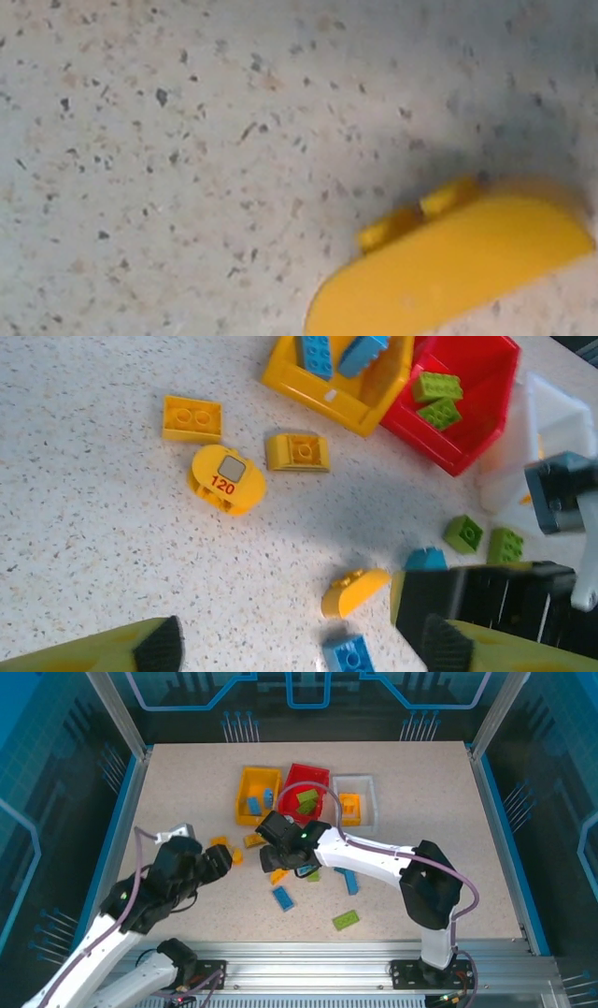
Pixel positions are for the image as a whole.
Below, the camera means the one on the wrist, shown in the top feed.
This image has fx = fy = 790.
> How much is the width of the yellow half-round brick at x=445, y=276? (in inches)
1.0 in, roughly.
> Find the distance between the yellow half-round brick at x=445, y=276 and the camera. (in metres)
Looks like 0.155 m.
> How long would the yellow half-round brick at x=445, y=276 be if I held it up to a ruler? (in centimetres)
5.9 cm end to end.
